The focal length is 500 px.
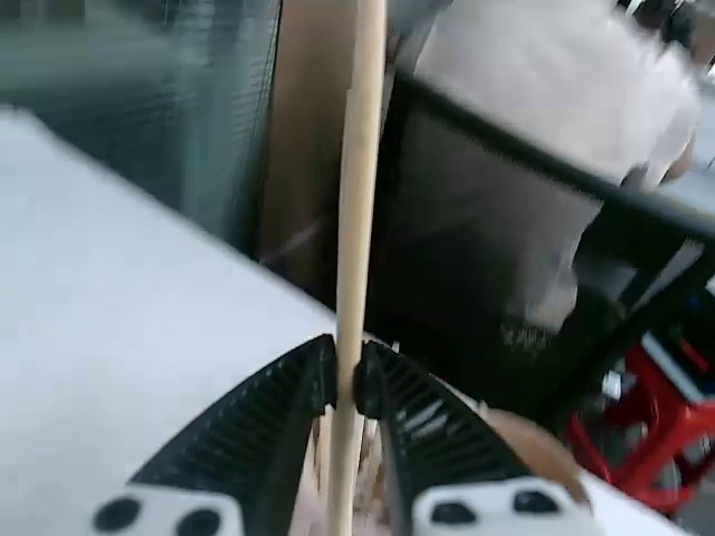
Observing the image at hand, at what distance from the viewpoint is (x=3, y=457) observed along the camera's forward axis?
333 millimetres

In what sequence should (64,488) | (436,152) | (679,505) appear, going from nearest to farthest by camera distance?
(64,488), (436,152), (679,505)

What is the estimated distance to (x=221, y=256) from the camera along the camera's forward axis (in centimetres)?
55.2

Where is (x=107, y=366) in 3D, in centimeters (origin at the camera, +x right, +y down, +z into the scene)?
(-20.9, 8.0, 40.9)

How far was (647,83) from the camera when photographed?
654mm

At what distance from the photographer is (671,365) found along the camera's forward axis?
1174 millimetres

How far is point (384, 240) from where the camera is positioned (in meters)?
0.860

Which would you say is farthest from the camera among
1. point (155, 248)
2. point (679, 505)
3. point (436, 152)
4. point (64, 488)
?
point (679, 505)

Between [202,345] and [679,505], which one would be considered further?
[679,505]

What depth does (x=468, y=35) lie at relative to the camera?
677 millimetres

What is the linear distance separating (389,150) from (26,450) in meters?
0.596

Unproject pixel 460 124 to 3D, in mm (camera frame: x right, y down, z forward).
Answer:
(126, -193, 677)

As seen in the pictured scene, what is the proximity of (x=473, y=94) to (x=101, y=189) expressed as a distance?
482 millimetres

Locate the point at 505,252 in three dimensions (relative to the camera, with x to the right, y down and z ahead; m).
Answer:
(0.210, -0.024, 0.764)

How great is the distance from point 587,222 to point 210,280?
0.491 metres

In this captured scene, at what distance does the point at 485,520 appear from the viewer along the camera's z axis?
0.241 ft

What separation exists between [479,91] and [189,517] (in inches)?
27.31

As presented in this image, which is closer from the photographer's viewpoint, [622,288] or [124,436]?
[124,436]

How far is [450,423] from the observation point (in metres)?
0.098

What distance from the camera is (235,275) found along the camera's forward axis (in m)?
0.535

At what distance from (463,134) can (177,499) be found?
67.5 cm

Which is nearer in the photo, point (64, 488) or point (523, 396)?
point (64, 488)

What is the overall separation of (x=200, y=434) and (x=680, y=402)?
1.314 m
